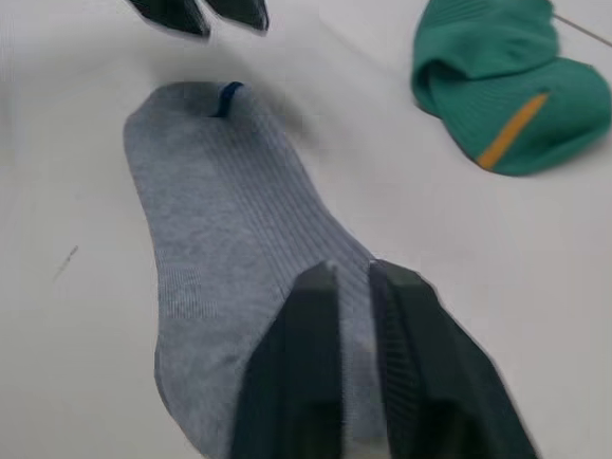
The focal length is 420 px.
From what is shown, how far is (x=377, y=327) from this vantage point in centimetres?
8.5

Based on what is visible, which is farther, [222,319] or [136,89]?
[136,89]

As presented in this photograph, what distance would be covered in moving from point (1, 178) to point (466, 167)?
26.3cm

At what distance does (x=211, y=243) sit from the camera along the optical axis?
0.569 ft

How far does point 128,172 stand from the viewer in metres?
0.23

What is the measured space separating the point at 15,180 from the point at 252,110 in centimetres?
14.4

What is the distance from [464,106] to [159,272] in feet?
0.57

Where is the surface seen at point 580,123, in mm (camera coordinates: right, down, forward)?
(133, -52, 194)

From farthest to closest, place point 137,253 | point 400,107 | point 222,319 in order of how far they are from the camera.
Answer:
point 400,107
point 137,253
point 222,319

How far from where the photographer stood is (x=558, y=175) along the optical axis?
20.9 centimetres

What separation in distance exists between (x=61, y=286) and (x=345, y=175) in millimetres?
145

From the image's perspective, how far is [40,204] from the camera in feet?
0.74

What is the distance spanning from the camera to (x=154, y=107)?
9.63 inches

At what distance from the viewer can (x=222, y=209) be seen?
187 mm

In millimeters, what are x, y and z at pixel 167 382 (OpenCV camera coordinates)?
(-48, 53, 145)

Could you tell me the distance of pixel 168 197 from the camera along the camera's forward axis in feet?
0.64

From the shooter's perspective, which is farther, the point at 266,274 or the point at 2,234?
the point at 2,234

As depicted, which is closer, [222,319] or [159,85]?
[222,319]

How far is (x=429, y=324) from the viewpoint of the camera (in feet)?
0.23

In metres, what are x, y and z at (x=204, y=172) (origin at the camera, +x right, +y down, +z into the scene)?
(-0.049, -0.028, 0.203)

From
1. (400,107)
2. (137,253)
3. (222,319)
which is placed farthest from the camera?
(400,107)

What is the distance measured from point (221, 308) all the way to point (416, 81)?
0.17 m

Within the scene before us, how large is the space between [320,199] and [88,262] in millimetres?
114
